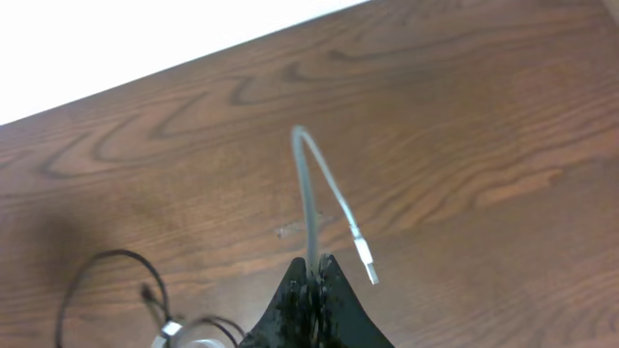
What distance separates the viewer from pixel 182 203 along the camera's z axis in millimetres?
464

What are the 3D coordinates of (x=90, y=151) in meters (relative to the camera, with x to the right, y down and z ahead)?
(-0.348, -0.035, 0.501)

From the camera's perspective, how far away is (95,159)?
1.630ft

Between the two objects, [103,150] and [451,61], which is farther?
[103,150]

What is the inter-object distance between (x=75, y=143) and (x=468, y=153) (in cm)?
60.4

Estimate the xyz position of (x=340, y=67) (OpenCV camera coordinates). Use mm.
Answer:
(52, -161, 477)

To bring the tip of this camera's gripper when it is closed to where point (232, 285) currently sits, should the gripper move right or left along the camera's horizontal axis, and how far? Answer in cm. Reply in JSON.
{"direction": "left", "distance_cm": 10.2}

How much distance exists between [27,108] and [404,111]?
0.606 m

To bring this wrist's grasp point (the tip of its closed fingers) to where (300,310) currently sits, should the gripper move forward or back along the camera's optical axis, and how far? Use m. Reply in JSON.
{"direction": "back", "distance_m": 0.031}

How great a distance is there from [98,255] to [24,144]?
241 mm

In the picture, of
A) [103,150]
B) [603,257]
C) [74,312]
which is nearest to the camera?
[603,257]

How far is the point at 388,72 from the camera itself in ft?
1.529

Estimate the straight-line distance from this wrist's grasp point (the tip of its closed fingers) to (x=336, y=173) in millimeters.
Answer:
354

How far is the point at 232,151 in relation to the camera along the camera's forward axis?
1.544 feet

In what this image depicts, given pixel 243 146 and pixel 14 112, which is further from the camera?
pixel 14 112

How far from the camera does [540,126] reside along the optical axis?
424 millimetres

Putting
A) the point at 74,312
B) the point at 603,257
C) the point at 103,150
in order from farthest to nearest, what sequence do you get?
1. the point at 103,150
2. the point at 74,312
3. the point at 603,257

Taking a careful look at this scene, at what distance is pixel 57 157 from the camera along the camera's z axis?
50.6cm

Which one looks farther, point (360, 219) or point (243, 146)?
point (243, 146)

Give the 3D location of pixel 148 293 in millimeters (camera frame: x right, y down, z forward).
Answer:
(-225, 172, 443)

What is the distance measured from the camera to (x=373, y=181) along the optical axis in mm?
436

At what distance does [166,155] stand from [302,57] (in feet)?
0.848

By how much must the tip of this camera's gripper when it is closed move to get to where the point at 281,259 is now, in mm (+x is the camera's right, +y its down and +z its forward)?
(-34, 84, 335)

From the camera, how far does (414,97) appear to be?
0.454 meters

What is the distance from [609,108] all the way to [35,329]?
86.0cm

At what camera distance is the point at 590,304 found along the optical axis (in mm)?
375

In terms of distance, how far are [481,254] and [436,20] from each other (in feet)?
1.132
